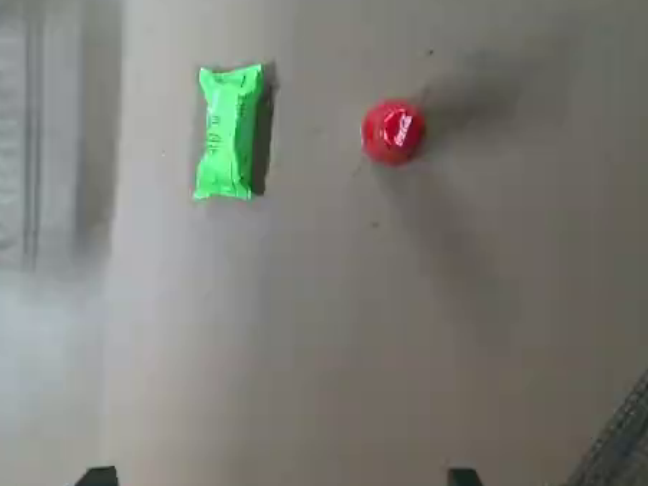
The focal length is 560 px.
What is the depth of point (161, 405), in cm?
61.3
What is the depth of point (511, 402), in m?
0.59
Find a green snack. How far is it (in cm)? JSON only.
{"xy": [231, 131], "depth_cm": 50.8}
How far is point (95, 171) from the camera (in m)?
0.56
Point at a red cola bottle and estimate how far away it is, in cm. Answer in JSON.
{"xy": [394, 131], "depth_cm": 36.1}
